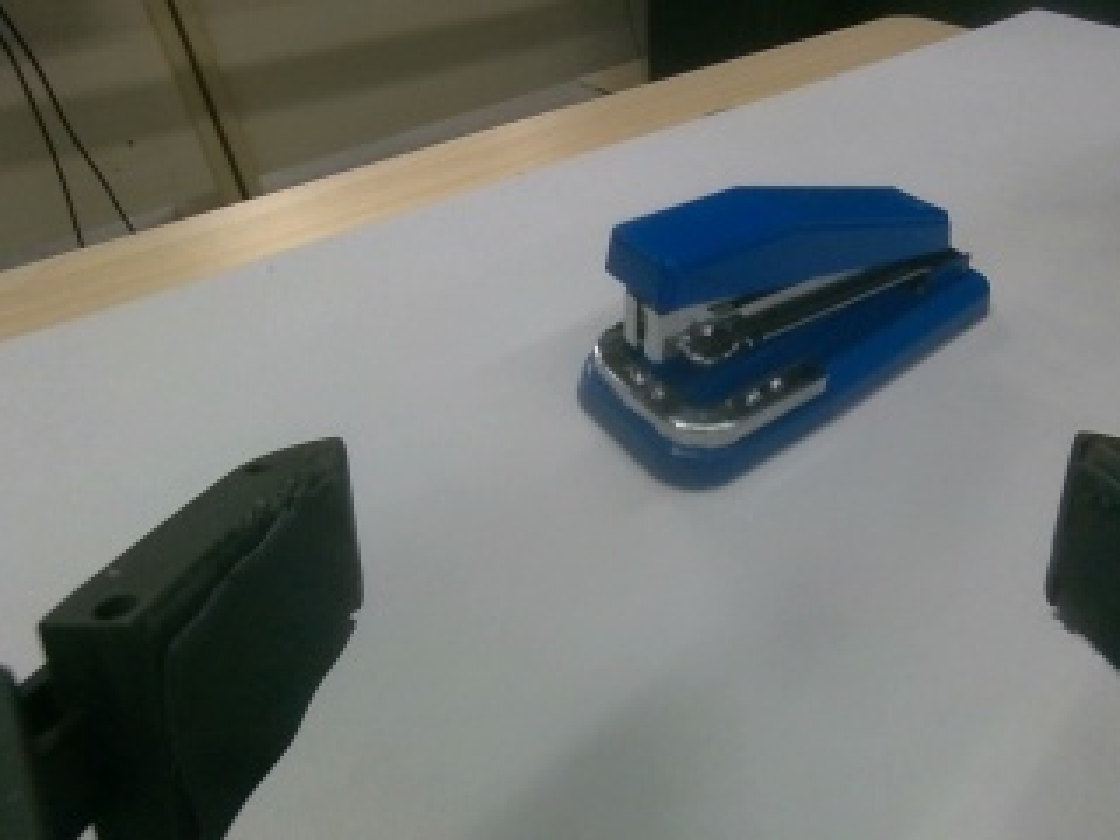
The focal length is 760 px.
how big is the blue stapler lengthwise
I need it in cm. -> 11.5 centimetres
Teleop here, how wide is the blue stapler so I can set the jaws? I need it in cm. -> 6.7 centimetres
